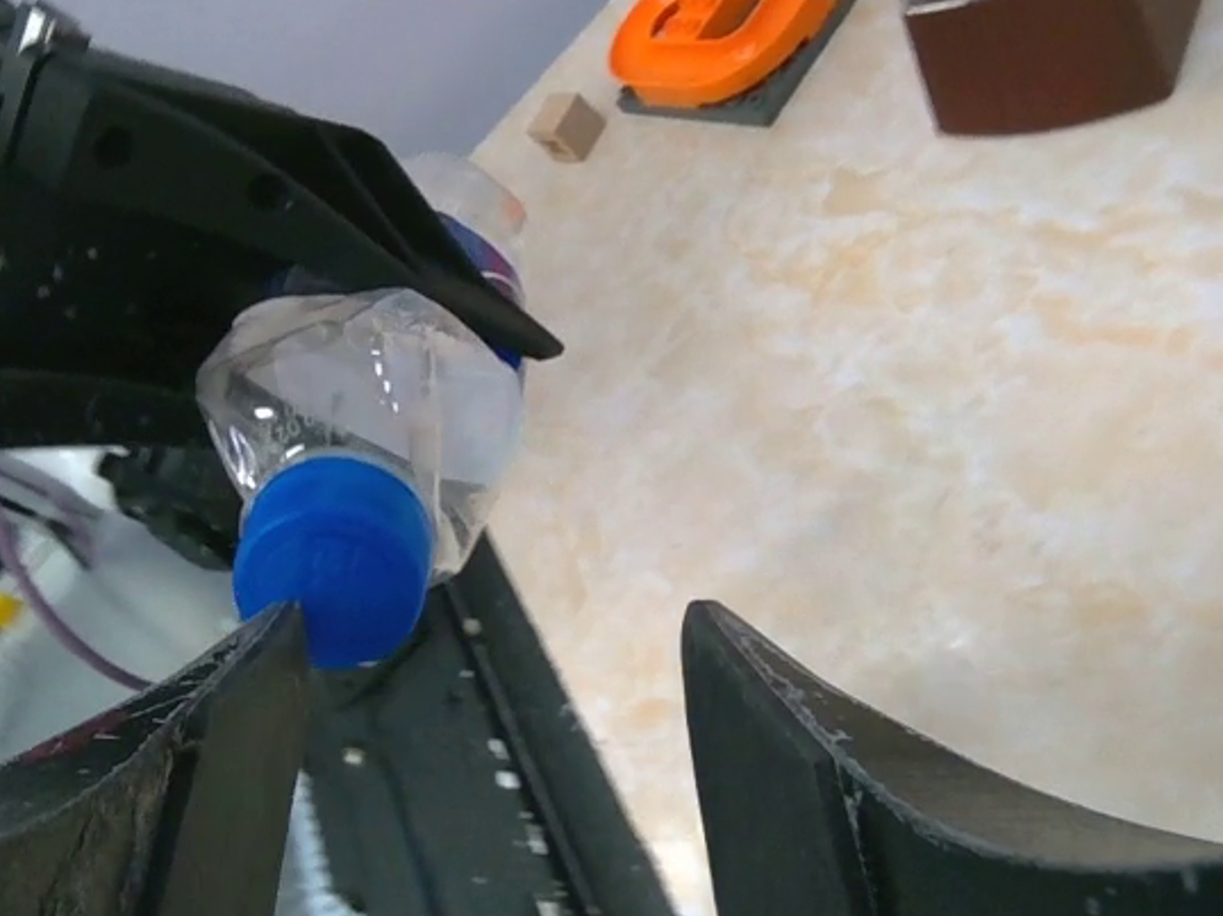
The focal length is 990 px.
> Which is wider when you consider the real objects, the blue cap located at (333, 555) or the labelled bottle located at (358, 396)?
the labelled bottle
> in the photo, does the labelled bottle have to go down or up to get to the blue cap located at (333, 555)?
down
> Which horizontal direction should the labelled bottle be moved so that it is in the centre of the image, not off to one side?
right
